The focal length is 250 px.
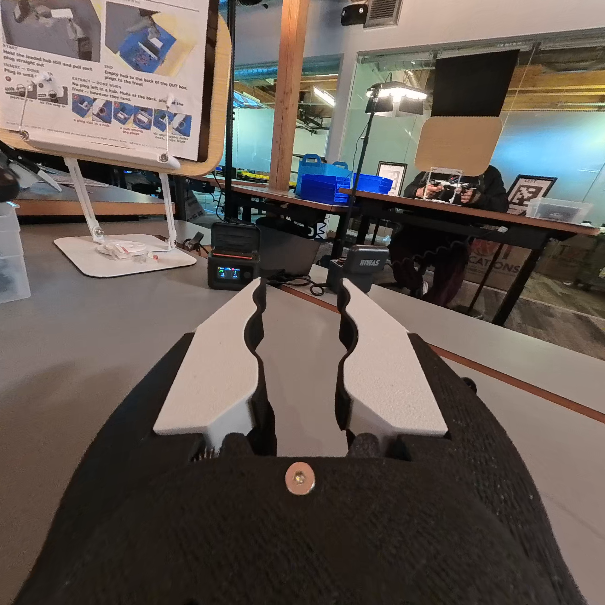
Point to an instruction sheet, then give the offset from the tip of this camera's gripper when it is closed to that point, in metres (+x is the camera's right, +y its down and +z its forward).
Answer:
(98, 82), offset (-0.295, -0.306, 0.215)

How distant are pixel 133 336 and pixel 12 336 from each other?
3.85 inches

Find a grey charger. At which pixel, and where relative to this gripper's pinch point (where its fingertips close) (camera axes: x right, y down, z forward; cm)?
[363,265], offset (9.7, -4.5, 25.1)

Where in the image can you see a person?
[458,196]

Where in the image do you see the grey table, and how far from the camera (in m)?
(98,327), 0.261 m

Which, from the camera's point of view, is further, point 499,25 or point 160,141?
point 499,25

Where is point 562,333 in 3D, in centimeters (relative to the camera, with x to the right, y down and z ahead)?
(233.2, 27.8, 227.3)

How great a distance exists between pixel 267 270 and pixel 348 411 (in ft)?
1.468

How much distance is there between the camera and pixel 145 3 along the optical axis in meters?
0.356

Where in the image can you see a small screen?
(228, 273)

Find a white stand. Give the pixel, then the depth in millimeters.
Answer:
(114, 252), 426 millimeters

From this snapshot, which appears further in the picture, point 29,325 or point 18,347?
point 29,325

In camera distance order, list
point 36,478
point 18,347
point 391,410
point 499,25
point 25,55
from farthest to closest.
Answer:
point 499,25
point 25,55
point 18,347
point 36,478
point 391,410

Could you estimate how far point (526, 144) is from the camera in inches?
107.63

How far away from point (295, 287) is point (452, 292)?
1804mm

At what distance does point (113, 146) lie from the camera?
0.379 metres

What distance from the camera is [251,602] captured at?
0.037 m

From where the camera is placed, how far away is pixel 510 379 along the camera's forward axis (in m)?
0.287

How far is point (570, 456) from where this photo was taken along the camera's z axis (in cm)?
20.4

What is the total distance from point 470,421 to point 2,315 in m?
0.394

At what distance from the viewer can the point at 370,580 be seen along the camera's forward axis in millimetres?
38

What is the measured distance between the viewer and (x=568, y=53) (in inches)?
95.53

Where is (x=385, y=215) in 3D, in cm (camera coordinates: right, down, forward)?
(49.6, -52.1, 152.2)
